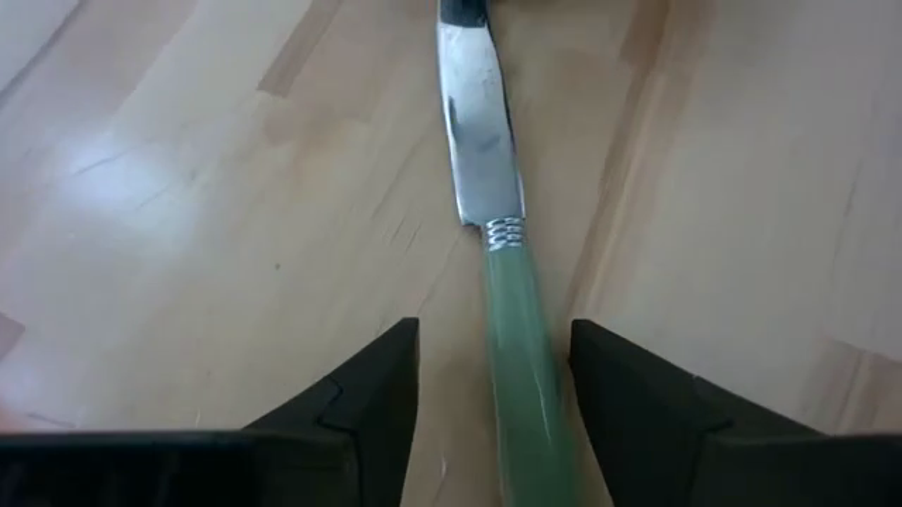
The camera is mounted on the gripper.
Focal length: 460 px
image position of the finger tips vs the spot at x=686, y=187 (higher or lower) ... Lower.
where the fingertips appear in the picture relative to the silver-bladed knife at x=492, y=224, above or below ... Below.
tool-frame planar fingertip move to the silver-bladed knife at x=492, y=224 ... Left 0.0 centimetres; up 2.2 centimetres.
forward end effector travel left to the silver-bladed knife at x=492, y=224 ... 2.2 centimetres.
